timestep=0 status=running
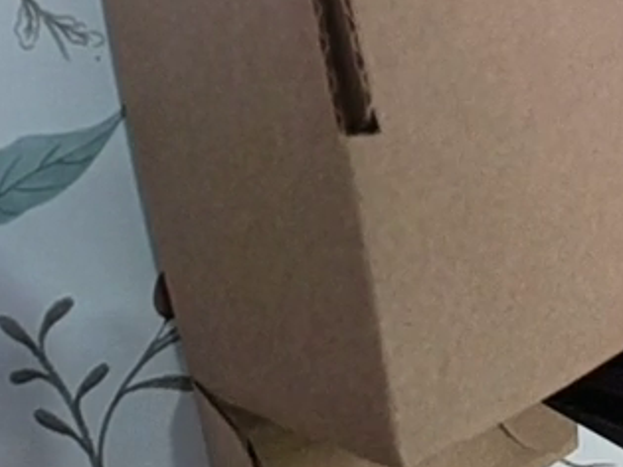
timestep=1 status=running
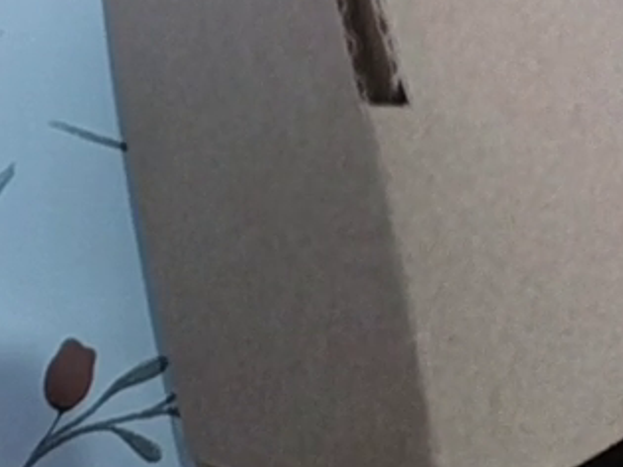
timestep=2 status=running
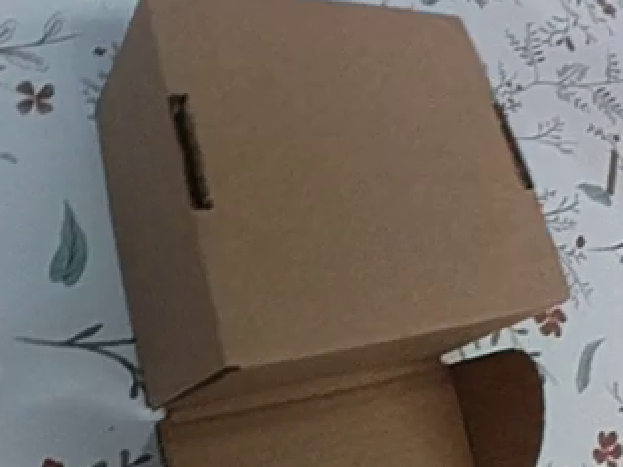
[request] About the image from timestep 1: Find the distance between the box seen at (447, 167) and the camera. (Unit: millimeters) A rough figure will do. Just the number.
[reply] 61
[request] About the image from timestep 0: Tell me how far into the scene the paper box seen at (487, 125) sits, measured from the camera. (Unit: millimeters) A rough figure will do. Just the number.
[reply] 76
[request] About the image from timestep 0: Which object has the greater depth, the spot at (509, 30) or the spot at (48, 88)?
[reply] spot at (48, 88)
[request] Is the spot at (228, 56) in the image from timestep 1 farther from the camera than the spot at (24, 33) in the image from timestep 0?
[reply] No
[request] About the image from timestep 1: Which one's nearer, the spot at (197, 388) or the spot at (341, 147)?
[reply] spot at (341, 147)
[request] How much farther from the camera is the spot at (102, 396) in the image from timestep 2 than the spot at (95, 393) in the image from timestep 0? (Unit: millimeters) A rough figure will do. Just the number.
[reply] 66
